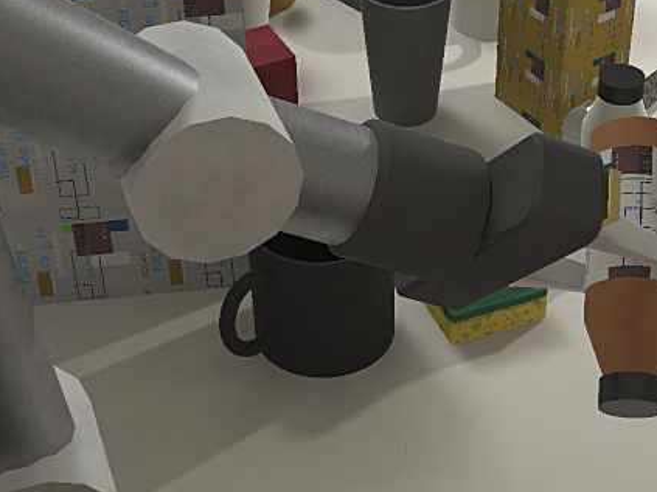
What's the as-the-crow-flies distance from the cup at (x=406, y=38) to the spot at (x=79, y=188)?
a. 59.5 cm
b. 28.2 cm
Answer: b
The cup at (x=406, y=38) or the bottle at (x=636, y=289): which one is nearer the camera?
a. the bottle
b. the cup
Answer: a
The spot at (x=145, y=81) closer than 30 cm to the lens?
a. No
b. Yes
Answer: a
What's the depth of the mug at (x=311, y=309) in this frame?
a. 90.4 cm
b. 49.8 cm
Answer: a
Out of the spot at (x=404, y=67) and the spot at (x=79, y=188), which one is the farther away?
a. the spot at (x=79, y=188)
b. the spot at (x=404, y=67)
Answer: b
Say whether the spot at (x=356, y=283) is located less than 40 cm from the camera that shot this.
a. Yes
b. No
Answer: b
